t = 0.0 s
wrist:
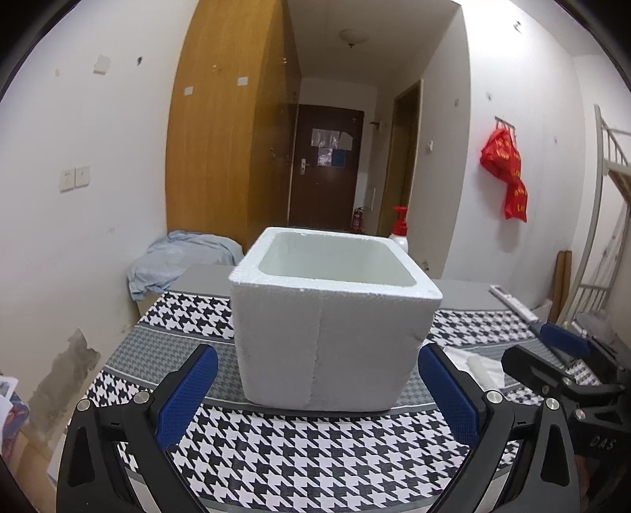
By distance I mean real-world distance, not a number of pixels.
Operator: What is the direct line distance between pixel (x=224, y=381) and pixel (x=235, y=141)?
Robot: I get 1343 millimetres.
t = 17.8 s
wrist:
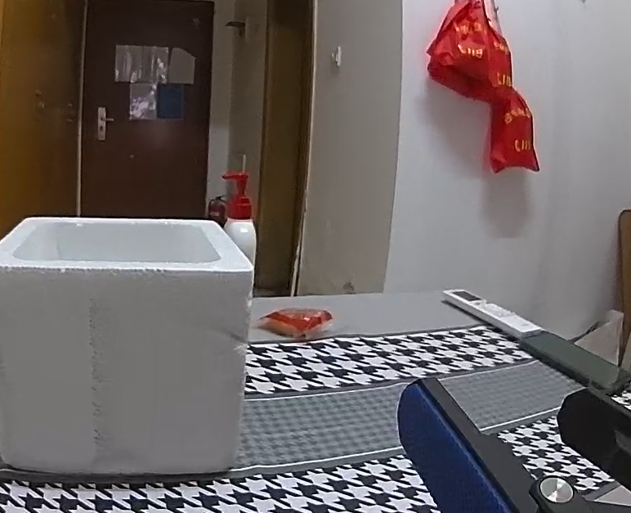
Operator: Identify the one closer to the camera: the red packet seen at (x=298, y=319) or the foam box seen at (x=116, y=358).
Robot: The foam box, by the look of it.
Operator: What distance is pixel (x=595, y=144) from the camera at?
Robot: Maybe 1983 millimetres.
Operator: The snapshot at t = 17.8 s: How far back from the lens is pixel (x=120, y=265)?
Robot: It's roughly 289 millimetres from the lens.
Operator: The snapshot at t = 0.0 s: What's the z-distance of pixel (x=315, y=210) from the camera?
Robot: 3868 millimetres or so.
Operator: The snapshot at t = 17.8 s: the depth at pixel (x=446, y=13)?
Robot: It's about 1567 millimetres away.
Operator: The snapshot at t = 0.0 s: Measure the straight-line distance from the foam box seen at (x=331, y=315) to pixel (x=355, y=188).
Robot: About 3858 millimetres, straight-line.
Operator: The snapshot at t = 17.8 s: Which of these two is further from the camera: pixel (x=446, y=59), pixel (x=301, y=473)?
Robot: Pixel (x=446, y=59) is more distant.
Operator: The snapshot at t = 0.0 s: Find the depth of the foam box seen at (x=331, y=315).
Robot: Estimated at 187 millimetres.
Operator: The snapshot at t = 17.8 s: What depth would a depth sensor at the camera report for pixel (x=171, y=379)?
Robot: That's 315 millimetres.
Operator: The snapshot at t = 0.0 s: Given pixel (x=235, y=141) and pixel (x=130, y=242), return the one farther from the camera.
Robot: Farther: pixel (x=235, y=141)
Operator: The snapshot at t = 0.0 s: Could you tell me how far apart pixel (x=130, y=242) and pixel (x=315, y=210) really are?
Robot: 3133 millimetres or so.
